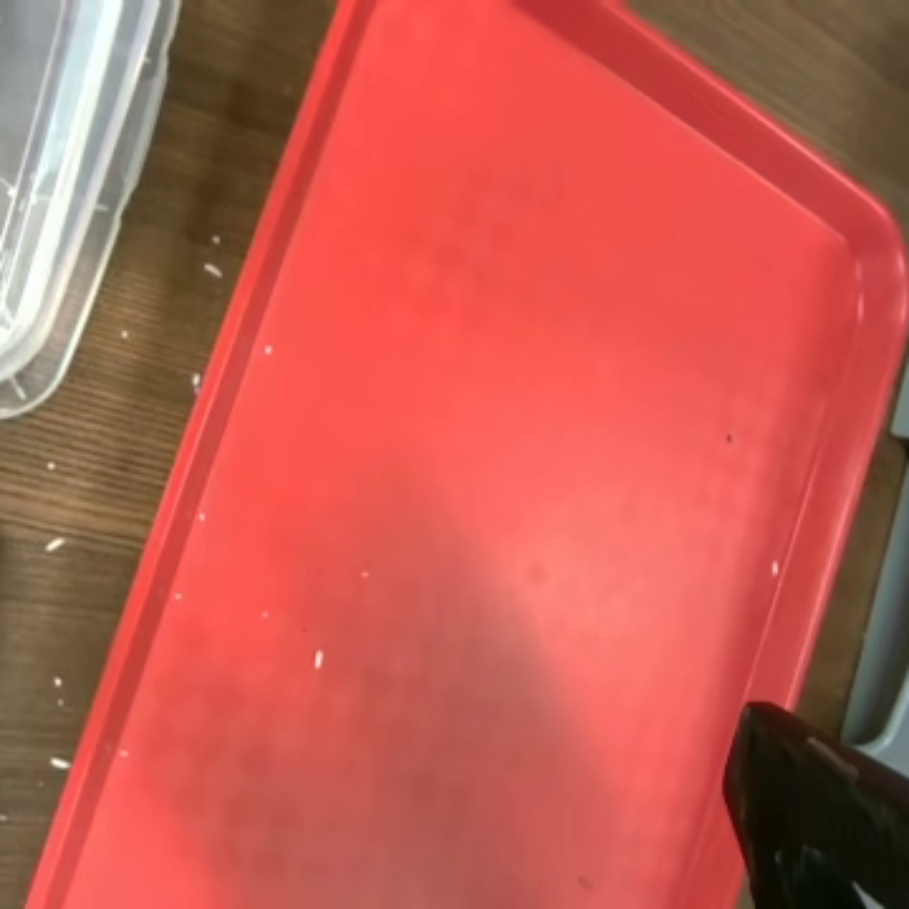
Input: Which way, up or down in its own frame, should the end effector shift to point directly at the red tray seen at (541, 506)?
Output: down
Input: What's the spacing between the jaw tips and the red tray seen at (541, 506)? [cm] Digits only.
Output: 23.5
